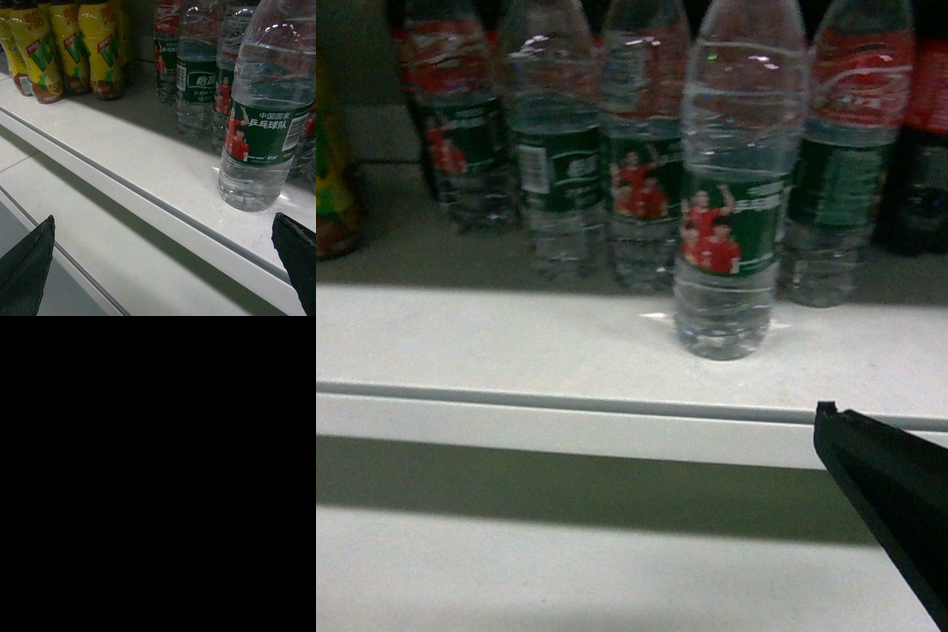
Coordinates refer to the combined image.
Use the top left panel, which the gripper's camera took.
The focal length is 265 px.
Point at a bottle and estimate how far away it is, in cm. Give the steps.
Position in the image: (269, 112)
Endpoints: (232, 90), (308, 111)
Size in pixels = √((308 − 232)² + (111 − 90)²) = 79 px
Physical size ≈ 6.0 cm
Distance = focal length × physical size / size in pixels = 265 × 6.0 / 79 = 20.1 cm
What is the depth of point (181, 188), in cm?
31.3
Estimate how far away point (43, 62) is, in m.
0.49
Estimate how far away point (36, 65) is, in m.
0.49
